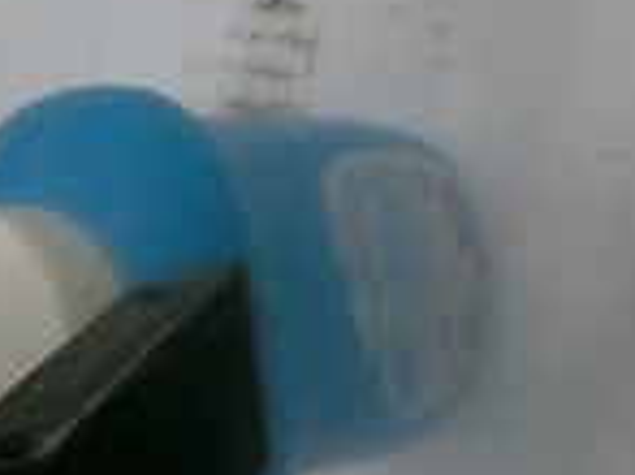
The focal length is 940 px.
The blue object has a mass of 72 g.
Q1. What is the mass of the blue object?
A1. 72 g

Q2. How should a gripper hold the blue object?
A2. Gently, with an even grip

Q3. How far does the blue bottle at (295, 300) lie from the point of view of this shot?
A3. Around 16.8 centimetres.

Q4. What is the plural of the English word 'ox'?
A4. Oxen

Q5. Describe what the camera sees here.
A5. A rounded blue object with a pale, scuffed-looking patch on one end lies against a whitish surface with some brownish marks. A dark, angular piece juts in from the lower left, in front of the blue object. Part of something cream-white shows at the left edge.

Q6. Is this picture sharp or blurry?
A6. Blurry

